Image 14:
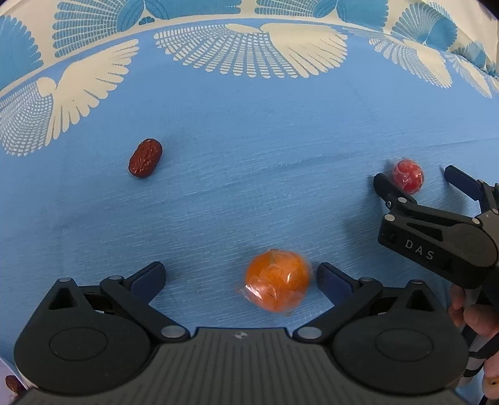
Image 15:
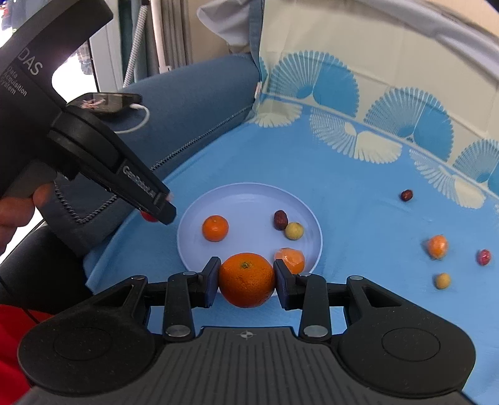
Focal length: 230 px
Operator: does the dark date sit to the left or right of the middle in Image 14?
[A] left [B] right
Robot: A
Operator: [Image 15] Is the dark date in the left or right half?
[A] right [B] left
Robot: A
